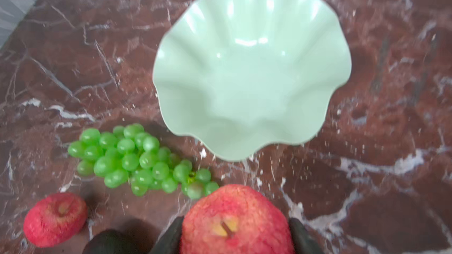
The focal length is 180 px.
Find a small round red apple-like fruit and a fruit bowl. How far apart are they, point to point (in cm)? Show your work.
Small round red apple-like fruit: at (55, 219), depth ≈ 20.6 cm
Fruit bowl: at (252, 64), depth ≈ 26.9 cm
Offset across the image ≈ 29.8 cm
Depth offset = 26.9 − 20.6 = 6.3 cm
Distance = √(offset across the image² + depth offset²) = √(29.8² + 6.3²) = 30.5 cm
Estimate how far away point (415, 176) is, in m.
0.19
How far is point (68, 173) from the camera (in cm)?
27.8
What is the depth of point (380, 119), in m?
0.22
